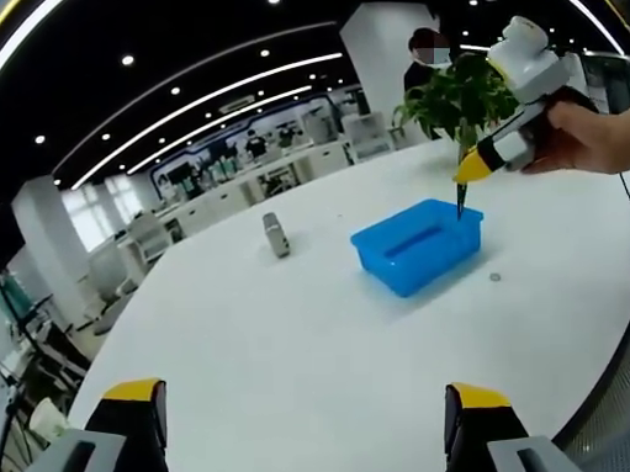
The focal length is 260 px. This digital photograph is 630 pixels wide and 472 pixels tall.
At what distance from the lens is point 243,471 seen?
0.497ft

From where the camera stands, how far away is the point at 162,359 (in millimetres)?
337

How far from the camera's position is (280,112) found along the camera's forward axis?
451.5 centimetres

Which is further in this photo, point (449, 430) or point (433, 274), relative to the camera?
point (433, 274)

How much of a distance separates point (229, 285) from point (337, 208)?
338 millimetres

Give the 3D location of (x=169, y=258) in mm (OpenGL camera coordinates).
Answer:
(-555, -76, -884)

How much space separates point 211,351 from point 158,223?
8.677 ft

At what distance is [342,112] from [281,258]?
4645 mm

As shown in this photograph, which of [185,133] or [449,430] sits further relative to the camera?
[185,133]

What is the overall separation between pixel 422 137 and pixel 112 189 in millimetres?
5879

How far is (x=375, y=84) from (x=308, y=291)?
133.72 inches

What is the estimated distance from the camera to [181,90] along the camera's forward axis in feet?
10.656

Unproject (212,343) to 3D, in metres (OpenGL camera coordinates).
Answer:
(-0.151, -0.156, -0.340)

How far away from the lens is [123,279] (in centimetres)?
170.4

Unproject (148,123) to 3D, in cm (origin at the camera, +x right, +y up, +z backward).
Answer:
(-281.7, 200.5, -352.2)

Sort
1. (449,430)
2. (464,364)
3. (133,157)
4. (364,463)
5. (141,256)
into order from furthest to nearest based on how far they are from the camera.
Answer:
1. (133,157)
2. (141,256)
3. (464,364)
4. (364,463)
5. (449,430)

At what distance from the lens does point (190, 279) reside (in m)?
0.602

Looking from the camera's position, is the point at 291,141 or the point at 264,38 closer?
the point at 264,38

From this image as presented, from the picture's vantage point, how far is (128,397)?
62 millimetres

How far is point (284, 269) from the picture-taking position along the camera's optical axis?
1.552 ft

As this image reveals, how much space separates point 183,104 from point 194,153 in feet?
3.594

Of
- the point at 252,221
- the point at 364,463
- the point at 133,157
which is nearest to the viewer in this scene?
the point at 364,463

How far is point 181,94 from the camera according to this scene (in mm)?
3373
